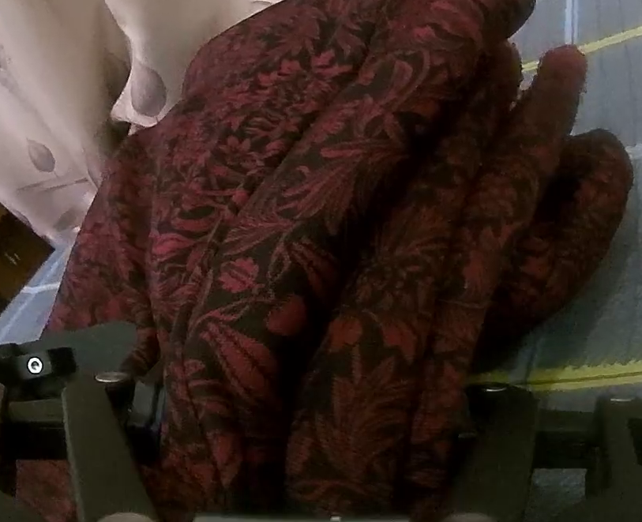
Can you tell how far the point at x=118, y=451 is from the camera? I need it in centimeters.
7.3 cm
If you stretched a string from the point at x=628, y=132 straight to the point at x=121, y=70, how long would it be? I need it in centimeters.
73.1 cm
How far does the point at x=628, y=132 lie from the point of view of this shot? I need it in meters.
0.239 m
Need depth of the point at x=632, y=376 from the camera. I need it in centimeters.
16.4 cm
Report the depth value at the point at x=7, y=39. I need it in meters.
0.662 m
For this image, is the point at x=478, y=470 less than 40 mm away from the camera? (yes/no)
no
